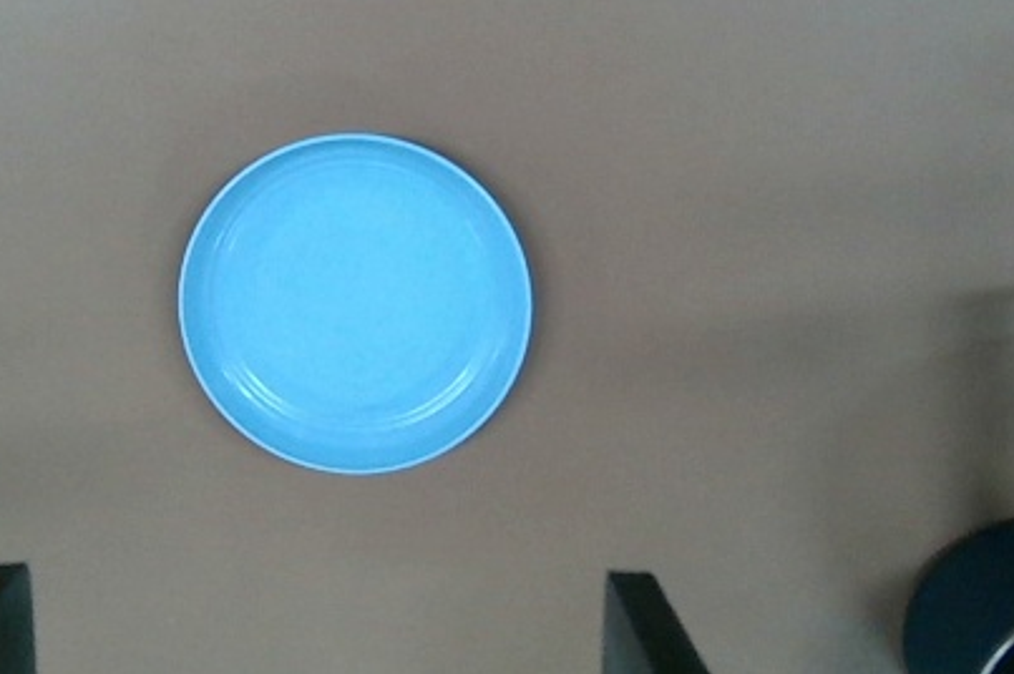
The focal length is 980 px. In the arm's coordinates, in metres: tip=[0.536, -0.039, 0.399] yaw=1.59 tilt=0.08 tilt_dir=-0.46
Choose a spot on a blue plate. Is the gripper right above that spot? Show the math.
Blue plate: pixel (353, 285)
Where the gripper would land: (392, 212)
Error right in the picture ~ -0.023 m
Error up in the picture ~ -0.043 m
Picture right, in the arm's axes = (cos(yaw), sin(yaw)) = (cos(1.59), sin(1.59)) = (-0.019, 1.000)
Picture up, in the arm's axes = (-sin(yaw), cos(yaw)) = (-1.000, -0.019)
Move = error right * picture right + error up * picture up = -0.023 * (-0.019, 1.000) + (-0.043) * (-1.000, -0.019) = (0.043, -0.022) m
New position = tip + move = (0.536, -0.039) + (0.043, -0.022) = (0.579, -0.061) m
Distance to move = sqrt(0.043**2 + (-0.022)**2) = 0.048 m
Lined up (within 0.02 m)? 0.048 >= 0.02, so no
